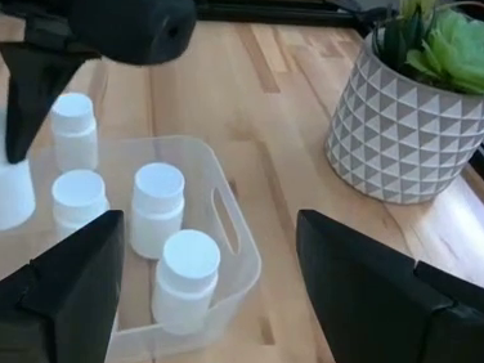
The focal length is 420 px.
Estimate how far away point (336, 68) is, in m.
0.600
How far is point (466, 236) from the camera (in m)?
0.387
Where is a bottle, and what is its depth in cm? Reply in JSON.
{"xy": [187, 274], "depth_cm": 24.7}
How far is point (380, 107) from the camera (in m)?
0.363
